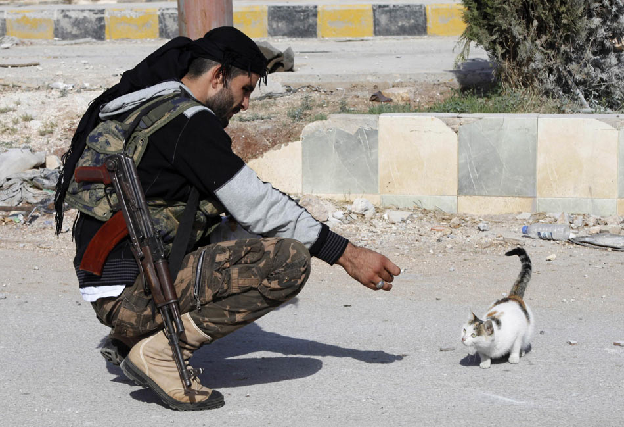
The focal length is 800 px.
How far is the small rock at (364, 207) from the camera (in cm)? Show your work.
Edges: (352, 203), (375, 212)
Actual span ≈ 19.2 cm
Span in the image = √((375 - 352)² + (212 - 203)²) = 25 px
Distance from the camera = focal length × actual span / span in the image = 800 × 19.2 / 25 = 614.4 cm
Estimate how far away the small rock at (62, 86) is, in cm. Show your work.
Edges: (49, 84), (73, 87)
Actual span ≈ 25.8 cm
Span in the image = √((73 - 49)² + (87 - 84)²) = 24 px
Distance from the camera = focal length × actual span / span in the image = 800 × 25.8 / 24 = 860.0 cm
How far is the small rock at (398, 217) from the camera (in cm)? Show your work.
Edges: (384, 214), (410, 215)
Actual span ≈ 20.4 cm
Span in the image = √((410 - 384)² + (215 - 214)²) = 26 px
Distance from the camera = focal length × actual span / span in the image = 800 × 20.4 / 26 = 627.7 cm
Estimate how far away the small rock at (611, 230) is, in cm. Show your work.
Edges: (599, 228), (623, 230)
Actual span ≈ 17.6 cm
Span in the image = √((623 - 599)² + (230 - 228)²) = 24 px
Distance from the camera = focal length × actual span / span in the image = 800 × 17.6 / 24 = 586.7 cm
